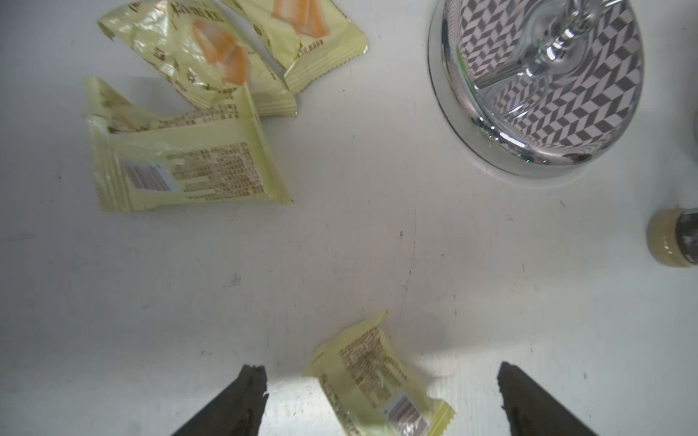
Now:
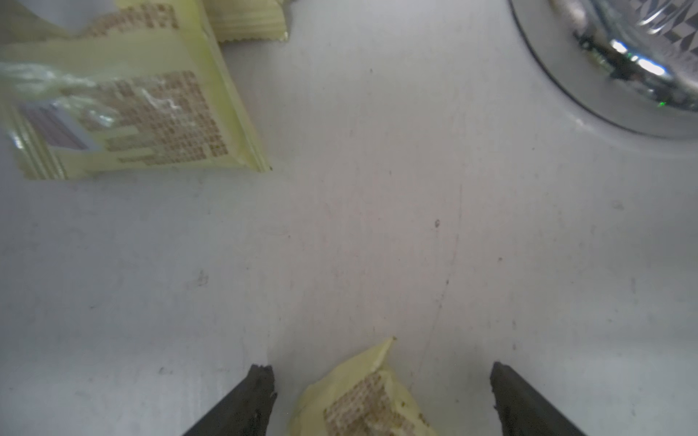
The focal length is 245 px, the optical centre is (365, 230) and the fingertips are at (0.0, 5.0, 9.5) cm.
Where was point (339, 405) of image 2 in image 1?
[352, 346]
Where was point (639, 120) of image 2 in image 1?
[515, 168]
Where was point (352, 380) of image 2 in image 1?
[360, 332]
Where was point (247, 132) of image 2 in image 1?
[275, 177]
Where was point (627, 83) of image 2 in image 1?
[505, 149]
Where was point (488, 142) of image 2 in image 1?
[430, 181]
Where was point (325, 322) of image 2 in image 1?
[328, 305]
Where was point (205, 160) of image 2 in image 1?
[248, 196]
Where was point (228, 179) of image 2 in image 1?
[257, 209]
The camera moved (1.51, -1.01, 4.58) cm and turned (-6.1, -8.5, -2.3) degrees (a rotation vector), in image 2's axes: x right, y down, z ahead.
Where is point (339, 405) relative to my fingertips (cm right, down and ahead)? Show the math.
Same point in image 1: (352, 346)
Lens distortion: small
With the camera's turn undone = (352, 346) rotated by (6.1, 8.5, 2.3) degrees = (384, 316)
Parallax in y = 316 - 405 = -89 px
Pixels from centre = 316 - 230 = 86 px
Depth = (focal length * move down - pixels from centre * move ahead) / parallax = (245 * (-1.01) - 86 * 4.58) / (-89) = (-247.45 - 393.88) / (-89) = -641.33 / (-89) = 7.2 cm
Right of the camera ≈ -0.8 cm
Down from the camera ≈ 4.8 cm
Offset = (right, down, depth) - fingertips = (-0.8, 4.8, 7.2) - (0.0, 5.0, 9.5) = (-0.8, -0.2, -2.3) cm
Between the fingers? maybe
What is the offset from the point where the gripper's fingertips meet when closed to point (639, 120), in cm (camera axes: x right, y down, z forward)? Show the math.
Same point in image 1: (515, 168)
Lens distortion: small
With the camera's turn undone = (515, 168) rotated by (6.1, 8.5, 2.3) degrees = (581, 138)
Parallax in x = 581 - 639 = -58 px
Pixels from centre = 581 - 365 = 216 px
Depth = (focal length * move right - pixels from centre * move ahead) / parallax = (245 * 1.51 - 216 * 4.58) / (-58) = (369.95 - 989.28) / (-58) = -619.33 / (-58) = 10.7 cm
Right of the camera ≈ 12.0 cm
Down from the camera ≈ -4.6 cm
Offset = (right, down, depth) - fingertips = (12.0, -4.6, 10.7) - (0.0, 5.0, 9.5) = (12.0, -9.6, 1.2) cm
Between the fingers? no
